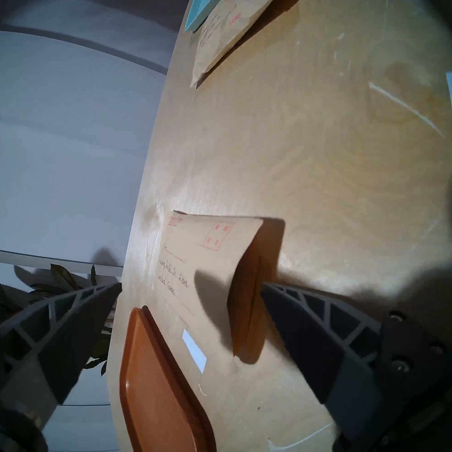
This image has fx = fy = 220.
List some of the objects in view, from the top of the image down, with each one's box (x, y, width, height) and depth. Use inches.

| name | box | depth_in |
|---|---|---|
| brown paper envelope | [153, 212, 110, 143] | 5.1 |
| orange tray | [119, 306, 97, 146] | 8.1 |
| white tape strip | [182, 329, 25, 44] | 6.7 |

